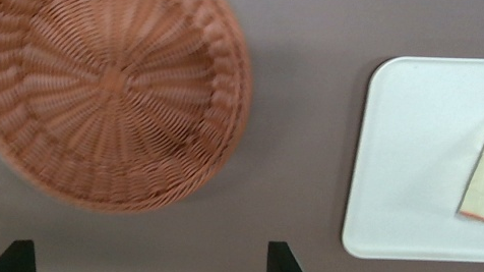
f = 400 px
Prompt: which way to nudge the arm for the basket at pixel <110, 68>, left or right
Response: left

Prompt: How far is the tray at pixel <415, 167> from where the fingertips are? Answer in cm. Number only.
Response: 43.6

Prompt: For this image, determine the depth of the basket at pixel <110, 68>. Answer in cm. Number only.
Response: 44.1

